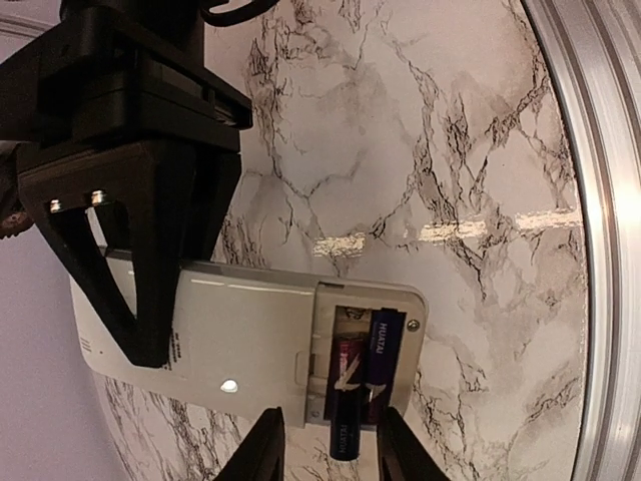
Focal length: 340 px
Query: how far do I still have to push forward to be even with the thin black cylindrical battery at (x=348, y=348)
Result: 0.017 m.
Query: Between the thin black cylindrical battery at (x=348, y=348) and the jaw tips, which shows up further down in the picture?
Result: The jaw tips.
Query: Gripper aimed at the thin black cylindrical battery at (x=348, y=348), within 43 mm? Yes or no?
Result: Yes.
